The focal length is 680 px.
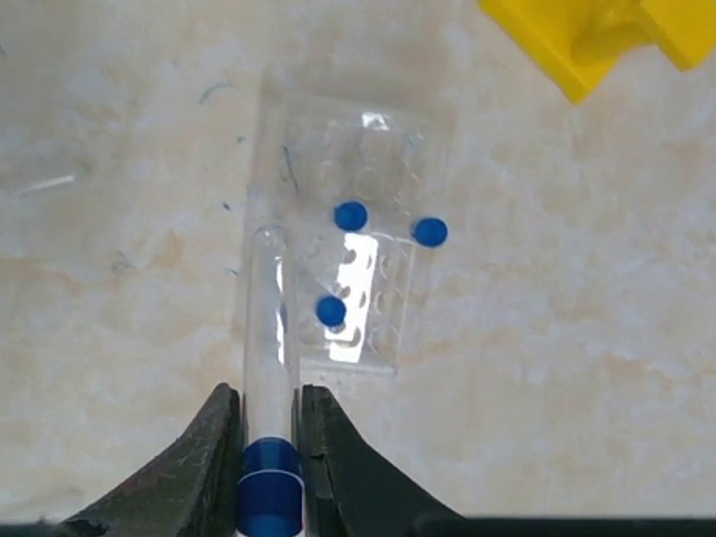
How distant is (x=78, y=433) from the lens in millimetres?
344

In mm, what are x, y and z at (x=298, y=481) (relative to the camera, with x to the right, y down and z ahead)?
(-10, 37, 113)

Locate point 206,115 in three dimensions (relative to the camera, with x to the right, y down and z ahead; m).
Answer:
(-0.078, -0.078, 0.341)

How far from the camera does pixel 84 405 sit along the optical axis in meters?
0.343

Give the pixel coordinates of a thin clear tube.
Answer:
(263, 326)

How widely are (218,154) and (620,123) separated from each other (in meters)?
0.225

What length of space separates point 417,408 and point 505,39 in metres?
0.208

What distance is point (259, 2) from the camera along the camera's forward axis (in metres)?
0.341

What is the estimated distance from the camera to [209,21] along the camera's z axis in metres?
0.336

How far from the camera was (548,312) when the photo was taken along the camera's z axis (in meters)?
0.400

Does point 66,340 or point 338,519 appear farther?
point 66,340

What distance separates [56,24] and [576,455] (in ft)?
1.233

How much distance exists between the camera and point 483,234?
1.262 ft

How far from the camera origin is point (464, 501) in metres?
0.403

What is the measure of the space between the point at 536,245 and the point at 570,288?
0.112ft

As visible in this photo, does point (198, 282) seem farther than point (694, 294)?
No

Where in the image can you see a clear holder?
[382,154]

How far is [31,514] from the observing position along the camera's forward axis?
343mm

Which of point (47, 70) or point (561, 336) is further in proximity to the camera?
point (561, 336)
